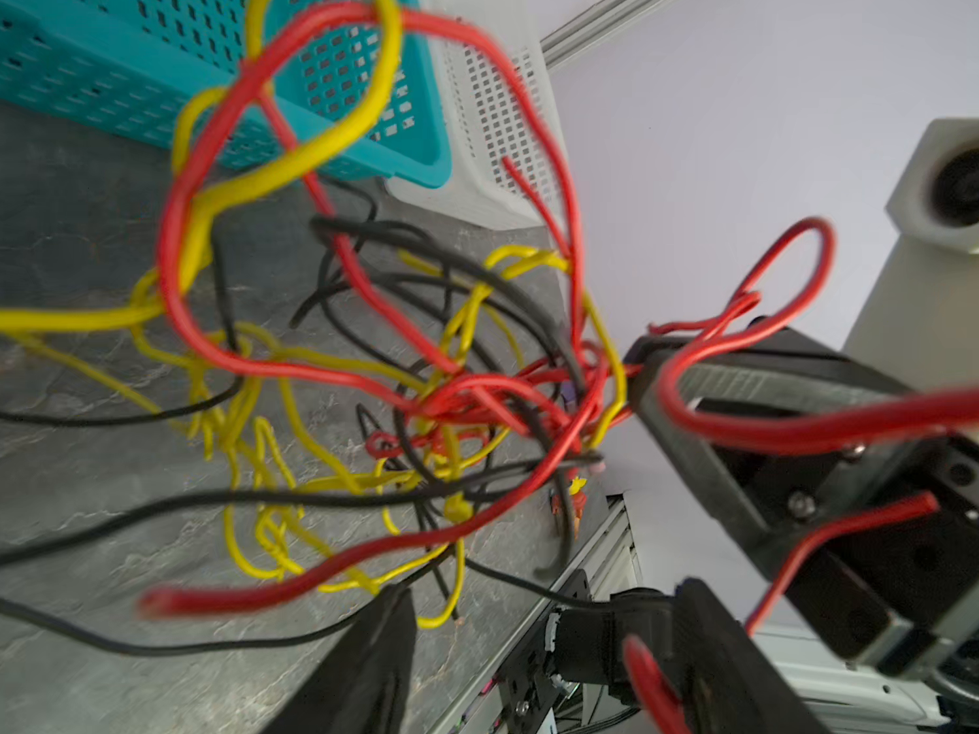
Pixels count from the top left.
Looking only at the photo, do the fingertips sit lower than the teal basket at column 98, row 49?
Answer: yes
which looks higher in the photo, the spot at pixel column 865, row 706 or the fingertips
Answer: the fingertips
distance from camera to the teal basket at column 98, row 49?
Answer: approx. 13.7 cm
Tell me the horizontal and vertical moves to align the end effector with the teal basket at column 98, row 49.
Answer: 13.4 cm to the left; 10.7 cm up
